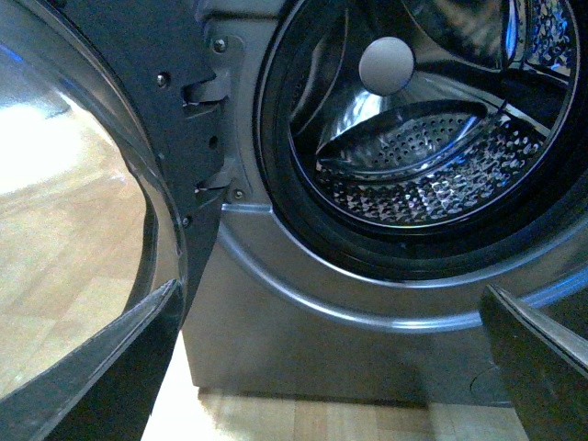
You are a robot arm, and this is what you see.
### Between the washing machine at (x=275, y=312) and the spot at (x=198, y=98), which is further from where the shot was taken?
the washing machine at (x=275, y=312)

### Guess how far the spot at (x=129, y=36) is from the lens.
approximately 22.0 cm

### Roughly how far is the spot at (x=129, y=36) from the washing machine at (x=275, y=312) in the actual scene?
approximately 37.1 cm

### what depth is the spot at (x=187, y=191) at
approximately 31.1 cm

### Depth of the spot at (x=152, y=113) from the viewer?
approximately 25.1 cm

### In this photo, does the spot at (x=33, y=392) lie less than 3 cm from the point the shot was taken from?
nope

